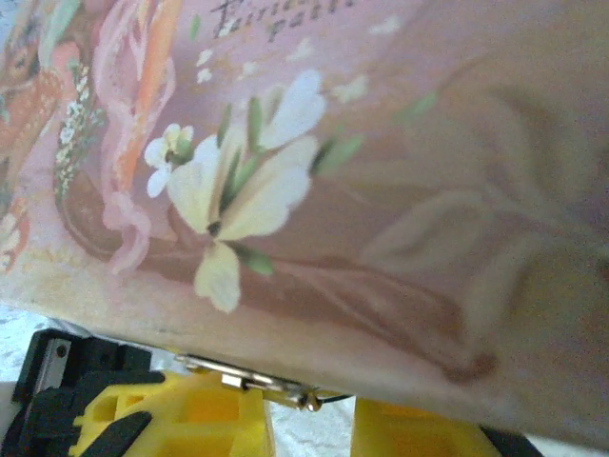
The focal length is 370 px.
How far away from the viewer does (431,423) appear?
0.192ft

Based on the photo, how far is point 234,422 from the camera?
0.06 m

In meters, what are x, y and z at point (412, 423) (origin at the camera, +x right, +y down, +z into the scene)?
(0.017, 0.031, 0.059)

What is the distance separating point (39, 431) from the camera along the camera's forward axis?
6.38 inches

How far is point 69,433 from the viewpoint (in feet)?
0.53

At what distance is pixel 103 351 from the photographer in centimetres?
20.5

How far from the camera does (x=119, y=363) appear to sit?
0.697 feet

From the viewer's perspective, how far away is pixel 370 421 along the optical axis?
6.0cm

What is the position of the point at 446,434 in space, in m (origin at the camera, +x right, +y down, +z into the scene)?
(0.021, 0.031, 0.056)

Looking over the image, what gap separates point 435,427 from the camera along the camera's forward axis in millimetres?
58

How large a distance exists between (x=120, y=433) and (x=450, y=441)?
0.05m

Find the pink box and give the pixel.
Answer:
(381, 190)
